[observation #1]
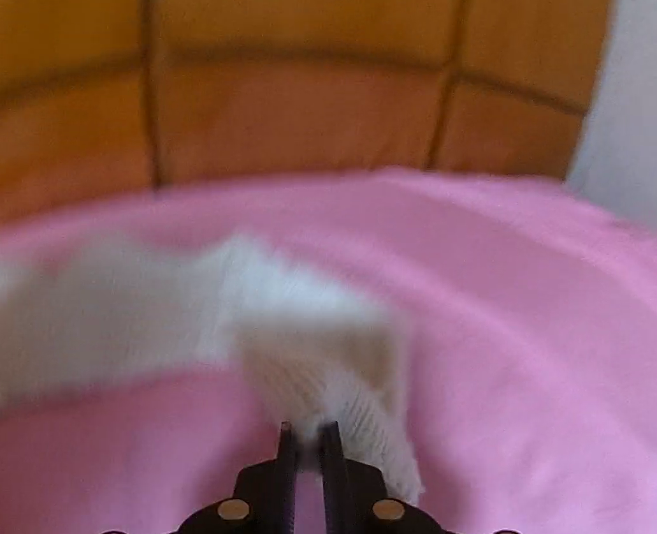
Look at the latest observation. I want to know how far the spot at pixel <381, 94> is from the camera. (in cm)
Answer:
about 44.9 cm
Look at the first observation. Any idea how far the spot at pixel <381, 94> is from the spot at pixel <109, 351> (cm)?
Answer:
about 41.1 cm
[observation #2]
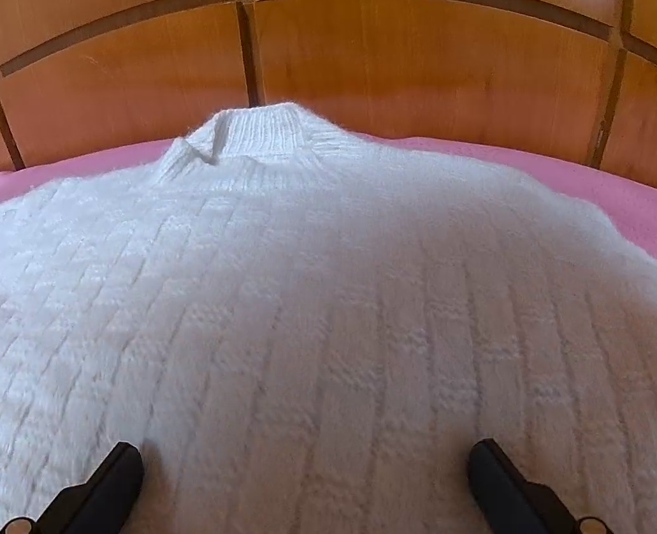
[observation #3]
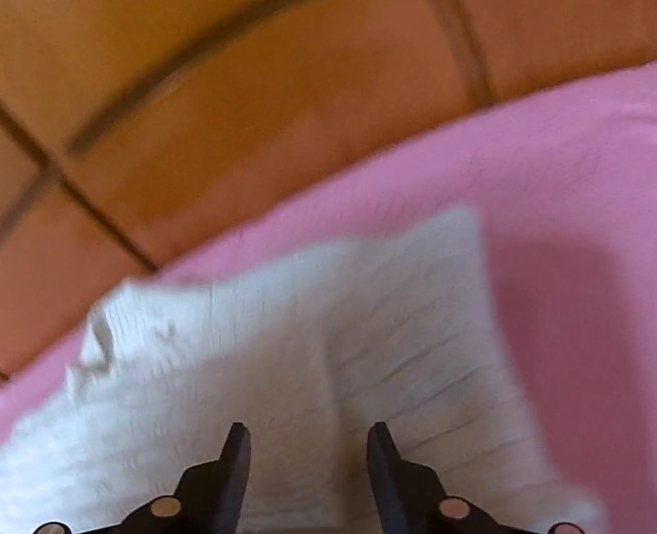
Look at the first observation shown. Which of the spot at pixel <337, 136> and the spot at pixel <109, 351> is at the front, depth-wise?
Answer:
the spot at pixel <109, 351>
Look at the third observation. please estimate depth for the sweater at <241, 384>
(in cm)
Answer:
about 17.5 cm
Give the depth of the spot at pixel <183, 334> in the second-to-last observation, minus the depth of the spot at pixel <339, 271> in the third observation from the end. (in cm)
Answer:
-17.4 cm
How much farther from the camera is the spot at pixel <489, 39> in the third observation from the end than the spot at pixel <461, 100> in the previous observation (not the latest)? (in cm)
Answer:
8.9 cm
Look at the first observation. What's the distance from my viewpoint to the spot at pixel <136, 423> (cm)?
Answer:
about 16.8 cm
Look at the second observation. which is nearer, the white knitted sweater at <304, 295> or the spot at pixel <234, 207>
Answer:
the white knitted sweater at <304, 295>
